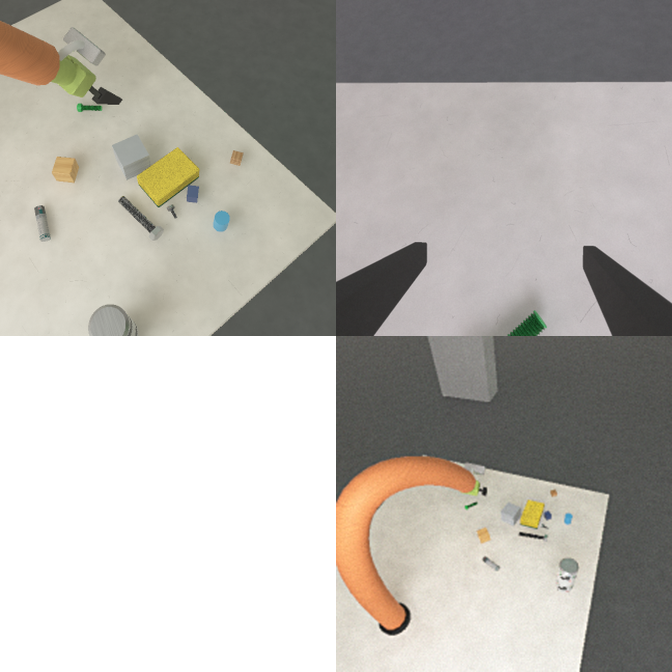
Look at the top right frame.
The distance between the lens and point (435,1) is 1785 millimeters.
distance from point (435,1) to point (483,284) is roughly 2025 millimeters
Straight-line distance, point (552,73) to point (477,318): 1200 millimeters.
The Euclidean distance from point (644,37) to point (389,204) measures 1385 millimeters.
